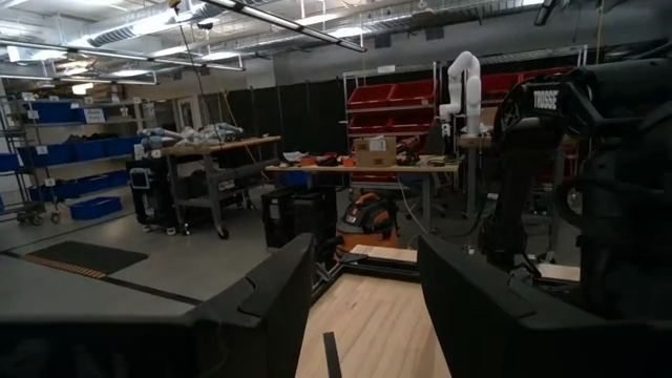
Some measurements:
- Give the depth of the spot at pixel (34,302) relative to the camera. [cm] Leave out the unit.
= 243.5
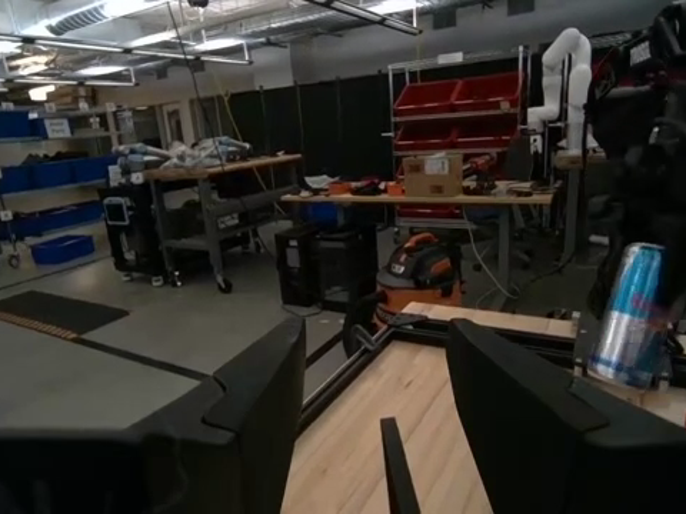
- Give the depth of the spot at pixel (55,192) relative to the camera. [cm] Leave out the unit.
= 485.3
